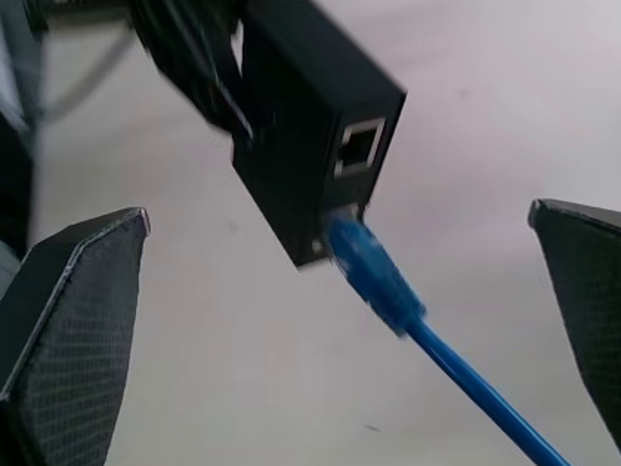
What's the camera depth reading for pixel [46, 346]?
6.3 centimetres
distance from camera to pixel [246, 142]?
15.1 centimetres
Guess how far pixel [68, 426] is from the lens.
6.8 centimetres
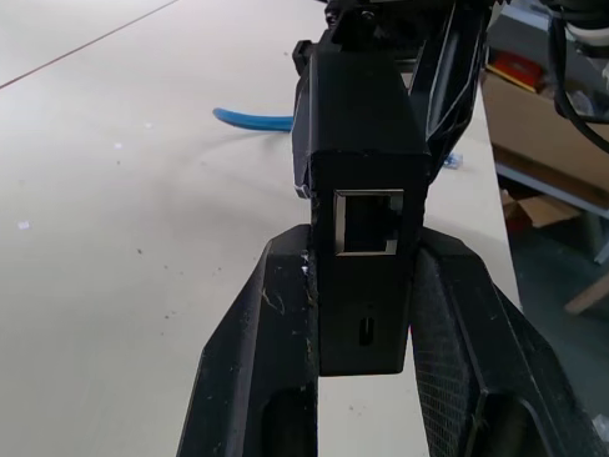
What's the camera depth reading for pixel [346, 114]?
9.1 centimetres
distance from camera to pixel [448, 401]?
6.9 centimetres
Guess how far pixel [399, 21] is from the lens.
14.1 centimetres
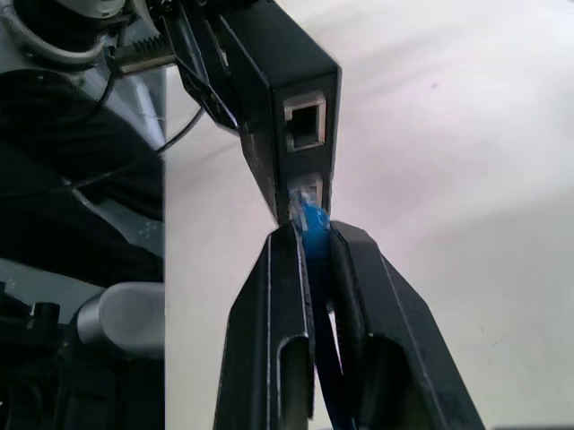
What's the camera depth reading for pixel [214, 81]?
10.2 centimetres
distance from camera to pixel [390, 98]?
28.4 centimetres
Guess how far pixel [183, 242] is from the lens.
27.2 centimetres
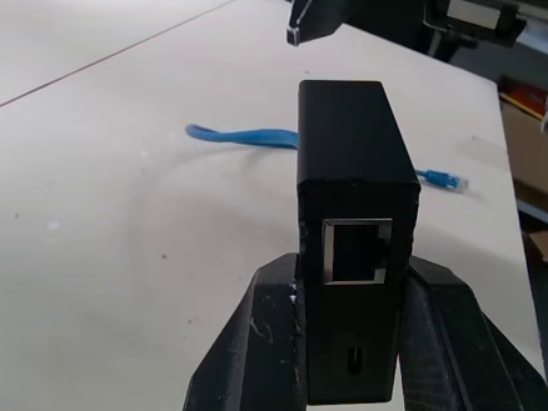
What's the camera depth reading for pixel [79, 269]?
23.1 centimetres
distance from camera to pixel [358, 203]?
8.2 centimetres
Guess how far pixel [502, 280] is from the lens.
31.1 centimetres
